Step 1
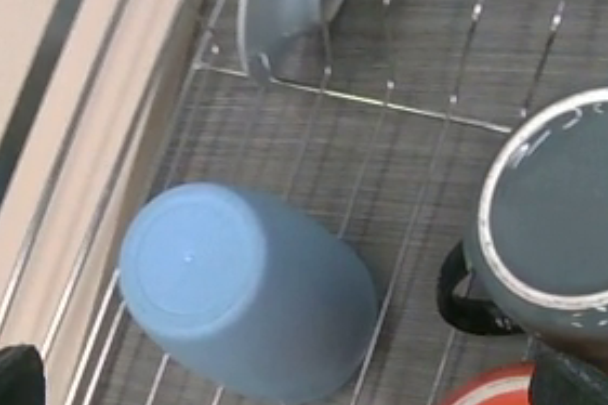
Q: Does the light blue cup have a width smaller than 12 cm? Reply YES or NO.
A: YES.
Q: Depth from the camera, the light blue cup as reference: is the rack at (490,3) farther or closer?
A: Farther.
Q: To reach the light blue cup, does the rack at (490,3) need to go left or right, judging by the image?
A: Left.
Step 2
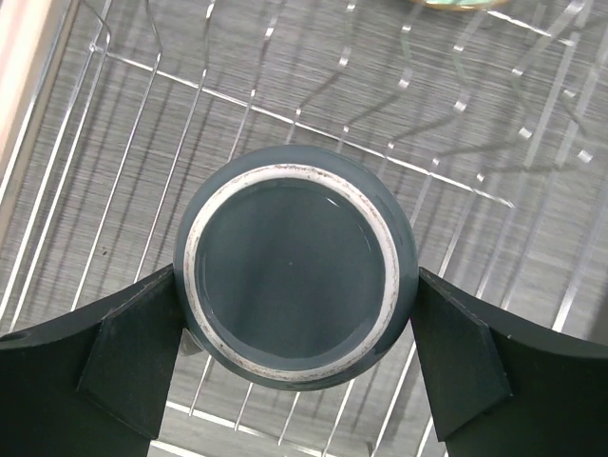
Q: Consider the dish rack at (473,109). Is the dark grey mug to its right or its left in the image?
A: Left.
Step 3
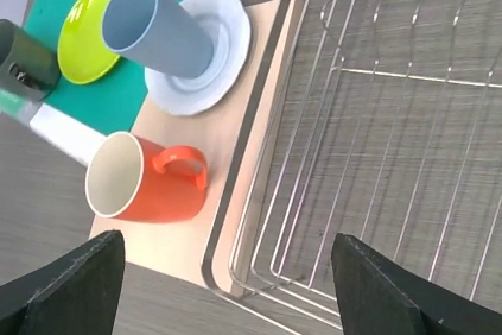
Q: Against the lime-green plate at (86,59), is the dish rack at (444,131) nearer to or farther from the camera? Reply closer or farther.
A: Closer.
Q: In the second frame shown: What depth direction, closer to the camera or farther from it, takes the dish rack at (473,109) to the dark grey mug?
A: Closer.
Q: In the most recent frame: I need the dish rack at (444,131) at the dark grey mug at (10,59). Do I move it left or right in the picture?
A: Left.
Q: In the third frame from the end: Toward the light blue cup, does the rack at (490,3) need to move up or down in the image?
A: Down.
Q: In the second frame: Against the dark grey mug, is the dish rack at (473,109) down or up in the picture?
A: Up.
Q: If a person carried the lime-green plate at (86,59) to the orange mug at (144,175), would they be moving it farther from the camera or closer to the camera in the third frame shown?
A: Closer.
